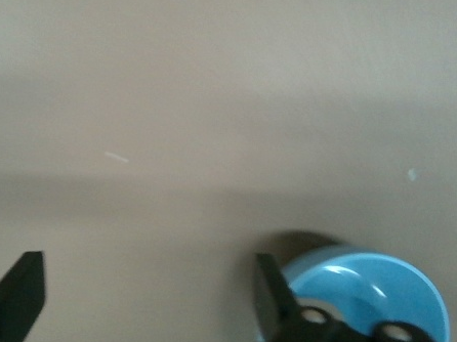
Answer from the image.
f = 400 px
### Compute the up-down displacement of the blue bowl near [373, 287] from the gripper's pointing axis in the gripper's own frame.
69 millimetres down

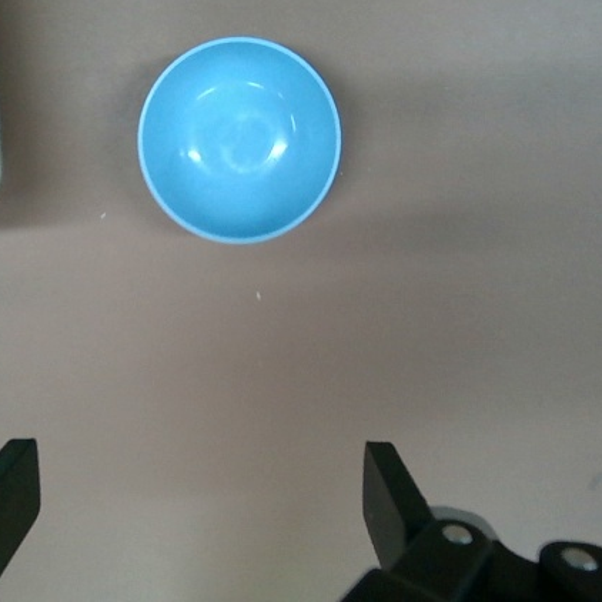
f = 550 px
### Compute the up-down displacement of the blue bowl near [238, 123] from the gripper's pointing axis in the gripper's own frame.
144 millimetres up

